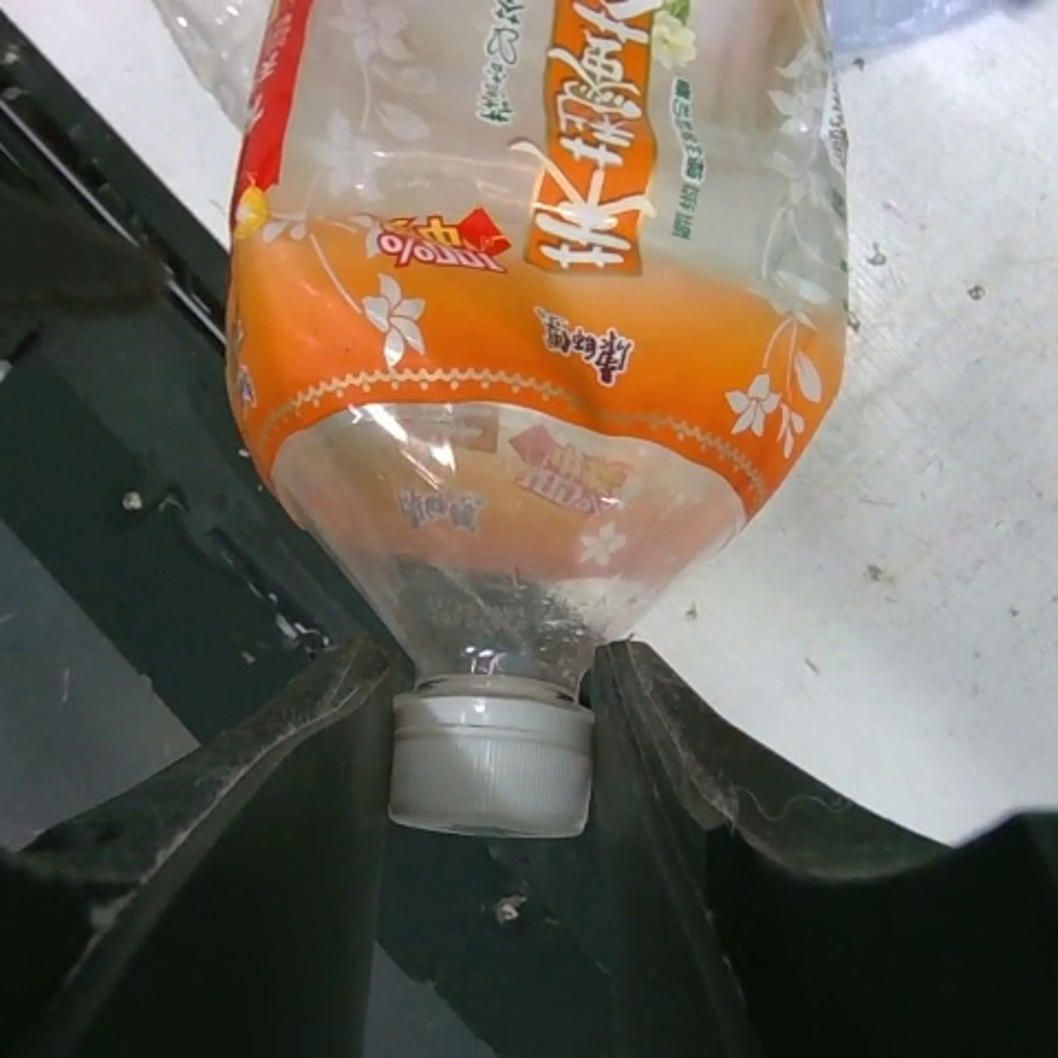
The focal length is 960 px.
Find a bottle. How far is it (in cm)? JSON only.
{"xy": [541, 314], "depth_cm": 13.7}
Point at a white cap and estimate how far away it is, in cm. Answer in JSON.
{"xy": [494, 739], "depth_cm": 12.7}
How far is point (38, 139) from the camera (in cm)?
43.0
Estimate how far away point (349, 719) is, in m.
0.103
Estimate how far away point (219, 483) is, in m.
0.416
